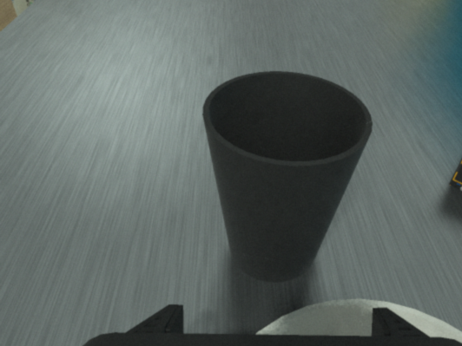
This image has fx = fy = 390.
Relative to the jaws and in their own frame, the cup is 0.001 metres to the left, 0.052 metres up and 0.023 metres forward.
Relative to the jaws and in their own frame, the point at column 55, row 336 is 0.121 metres to the left, 0.031 metres down and 0.043 metres forward.
Relative to the jaws and in their own frame, the point at column 100, row 211 is 0.129 metres to the left, 0.020 metres up and 0.119 metres forward.
Compared with the fingertips, the point at column 457, row 310 sits off to the side by 0.111 metres to the right.
